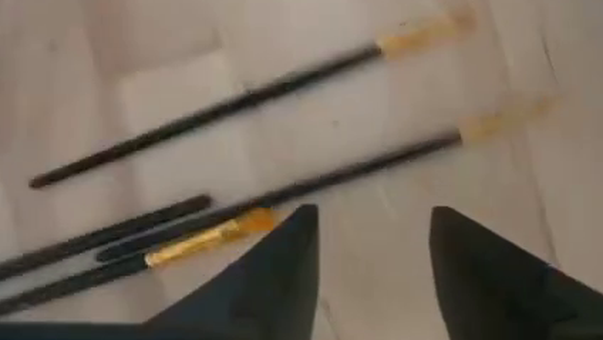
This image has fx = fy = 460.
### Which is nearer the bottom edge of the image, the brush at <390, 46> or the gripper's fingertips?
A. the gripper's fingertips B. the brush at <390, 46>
A

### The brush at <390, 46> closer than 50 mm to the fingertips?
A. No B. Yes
A

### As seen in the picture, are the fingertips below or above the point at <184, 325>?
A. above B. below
A

